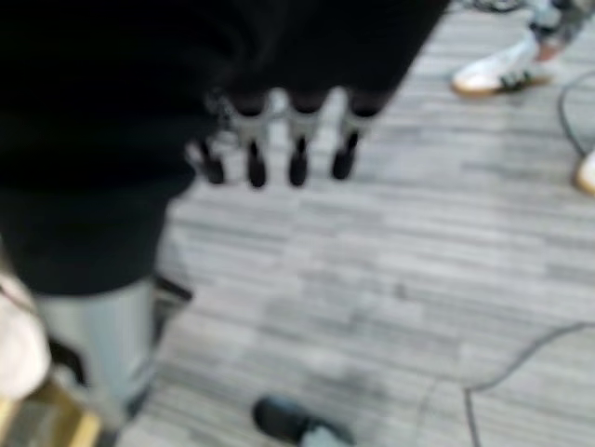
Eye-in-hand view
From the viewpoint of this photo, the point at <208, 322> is 0.670 m away.
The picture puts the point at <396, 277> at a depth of 0.632 m.
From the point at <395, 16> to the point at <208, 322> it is 0.673 m.
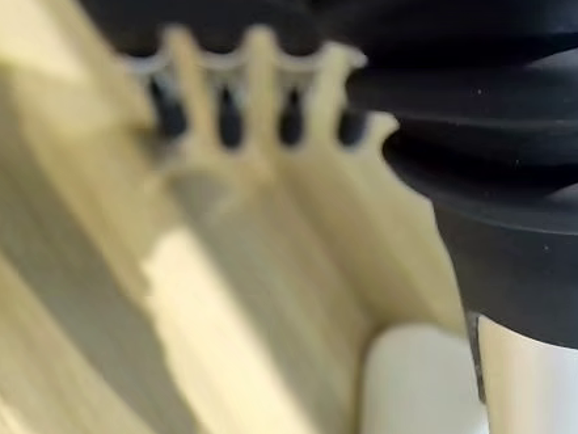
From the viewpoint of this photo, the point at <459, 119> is 0.063 m away.
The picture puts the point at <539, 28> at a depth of 0.056 m.
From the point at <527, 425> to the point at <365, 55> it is 0.095 m.
